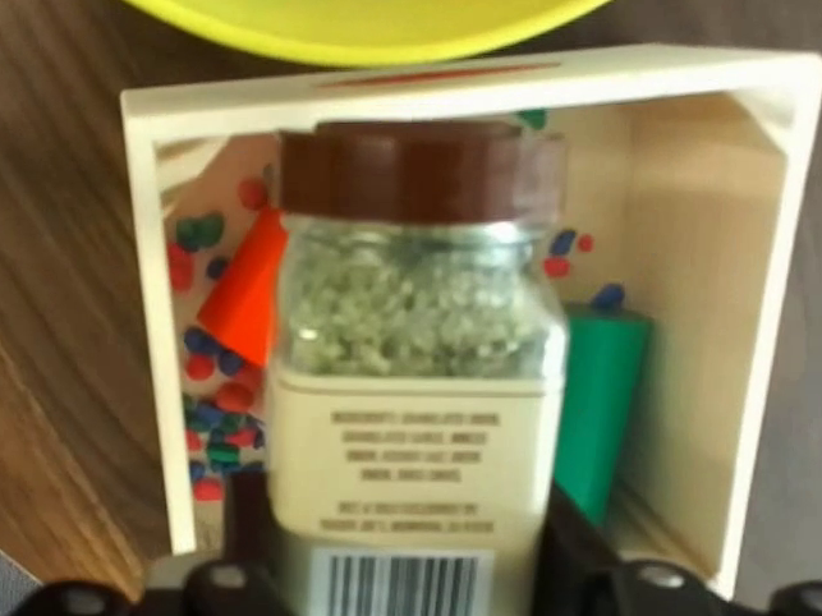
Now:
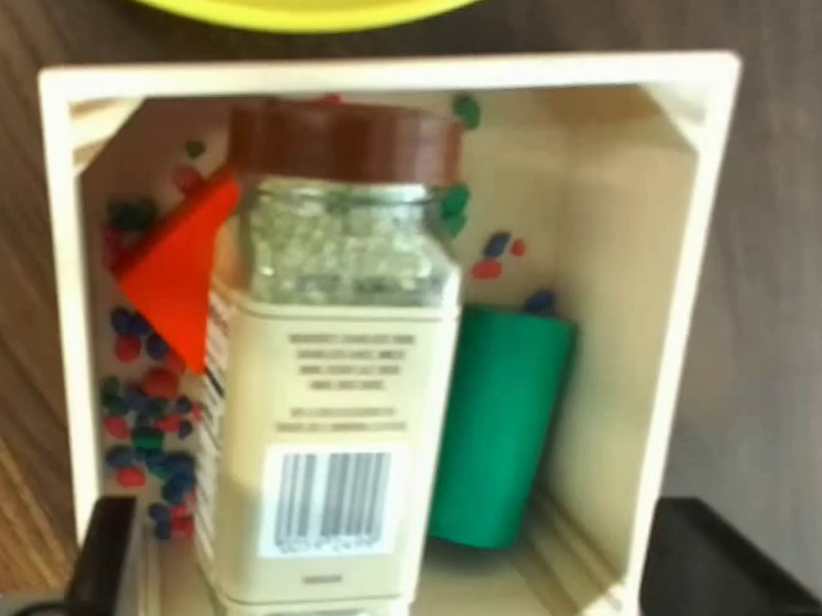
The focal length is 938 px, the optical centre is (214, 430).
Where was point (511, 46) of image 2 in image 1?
[573, 42]
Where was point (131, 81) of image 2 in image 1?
[215, 121]
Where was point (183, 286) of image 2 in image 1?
[265, 313]
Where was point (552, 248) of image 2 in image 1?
[622, 243]
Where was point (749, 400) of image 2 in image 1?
[821, 380]
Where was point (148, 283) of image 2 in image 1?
[231, 311]
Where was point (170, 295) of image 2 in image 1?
[253, 322]
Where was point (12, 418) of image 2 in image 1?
[85, 439]
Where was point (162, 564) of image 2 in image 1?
hidden
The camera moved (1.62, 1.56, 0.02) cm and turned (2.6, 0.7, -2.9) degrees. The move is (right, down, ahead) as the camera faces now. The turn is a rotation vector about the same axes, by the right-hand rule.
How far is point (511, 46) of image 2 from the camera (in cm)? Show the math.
Same point in image 1: (573, 42)
Lens distortion: small
With the camera's turn undone = (573, 42) rotated by (-2.6, -0.7, 2.9) degrees = (572, 110)
Shift in y = 110 - 46 = 64 px
Pixels from centre = 110 - 430 = -320 px
Depth = (focal length × move down - pixels from centre × move ahead) / shift = (938 × 1.56 - (-320) × 0.02) / 64 = (1463.28 - (-6.4)) / 64 = 1469.68 / 64 = 23.0 cm
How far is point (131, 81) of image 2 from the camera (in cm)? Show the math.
Same point in image 1: (215, 121)
Lens distortion: small
With the camera's turn undone = (215, 121) rotated by (-2.6, -0.7, 2.9) degrees = (218, 168)
Shift in x = 218 - 131 = 87 px
Pixels from centre = 218 - 214 = 4 px
Depth = (focal length × move right - pixels from centre × move ahead) / shift = (938 × 1.62 - 4 × 0.02) / 87 = (1519.56 - 0.08) / 87 = 1519.48 / 87 = 17.5 cm
